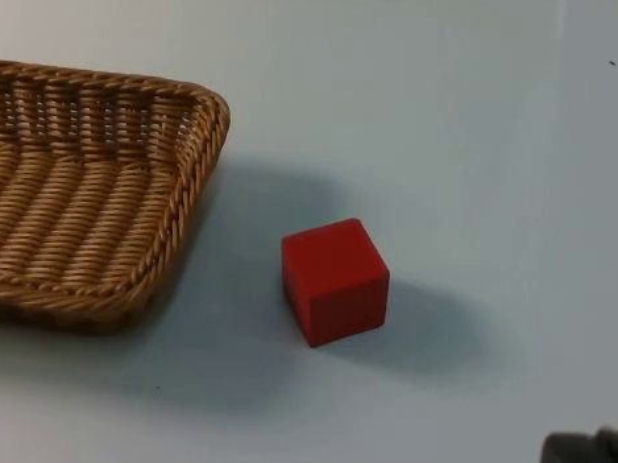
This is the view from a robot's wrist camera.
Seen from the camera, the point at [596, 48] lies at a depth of 68.5 centimeters.
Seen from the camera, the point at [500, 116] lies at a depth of 62.5 centimeters.
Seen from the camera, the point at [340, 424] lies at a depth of 44.0 centimeters.
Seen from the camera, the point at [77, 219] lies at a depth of 53.7 centimeters.
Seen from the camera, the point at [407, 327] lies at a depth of 48.6 centimeters.
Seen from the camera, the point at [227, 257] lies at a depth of 52.7 centimeters.
